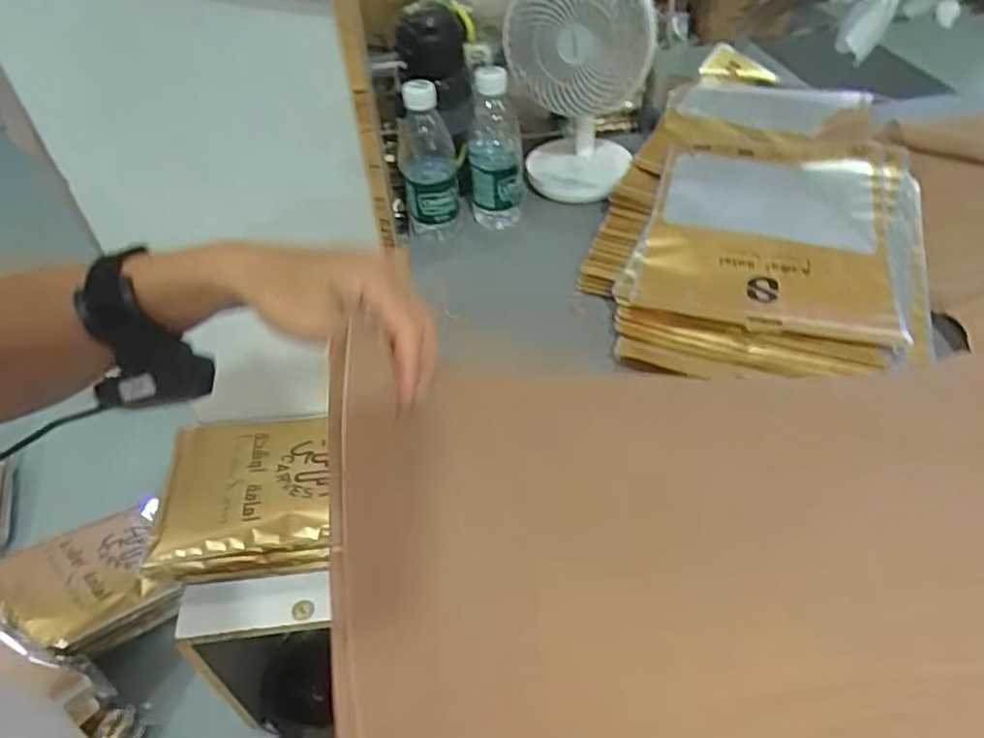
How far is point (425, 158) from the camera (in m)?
0.708
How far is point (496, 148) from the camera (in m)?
0.723
